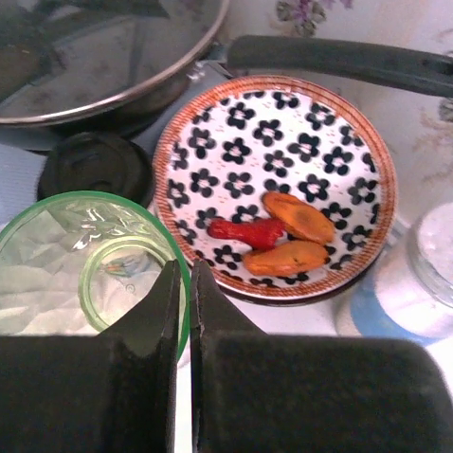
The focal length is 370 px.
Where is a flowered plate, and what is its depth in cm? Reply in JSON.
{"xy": [279, 178], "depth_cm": 33.7}
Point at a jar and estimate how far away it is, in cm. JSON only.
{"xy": [440, 263], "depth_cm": 17.4}
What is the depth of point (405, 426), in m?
0.03
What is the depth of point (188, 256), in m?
0.28
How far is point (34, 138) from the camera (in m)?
0.29
